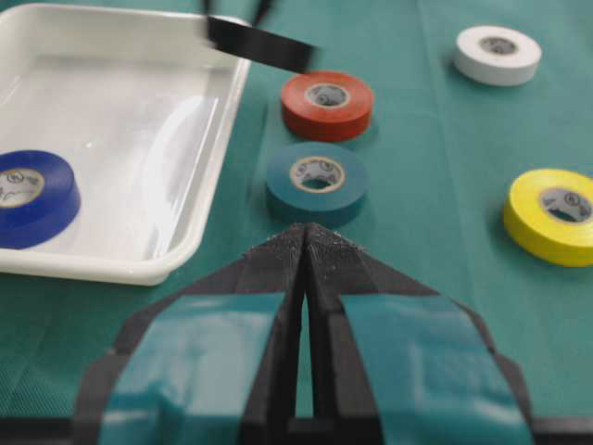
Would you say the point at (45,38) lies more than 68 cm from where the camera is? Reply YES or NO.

NO.

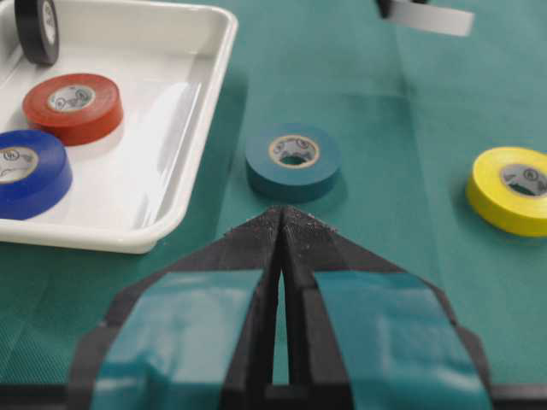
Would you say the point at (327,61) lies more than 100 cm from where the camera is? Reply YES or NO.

NO.

